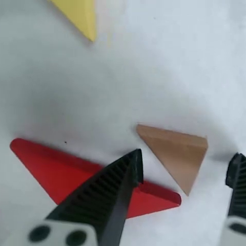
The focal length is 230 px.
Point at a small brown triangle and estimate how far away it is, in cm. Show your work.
Position in the image: (176, 150)
Edges: (160, 161), (194, 135)
Apparent size = √((194 − 160)² + (161 − 135)²) = 43 px
Real size ≈ 2.1 cm
Distance from the camera = focal length × real size ÷ apparent size = 230 × 2.1 ÷ 43 = 11.2 cm
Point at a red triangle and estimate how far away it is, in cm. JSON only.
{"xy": [70, 174], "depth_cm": 12.0}
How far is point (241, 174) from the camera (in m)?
0.10
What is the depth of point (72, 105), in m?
0.11
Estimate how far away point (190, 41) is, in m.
0.09
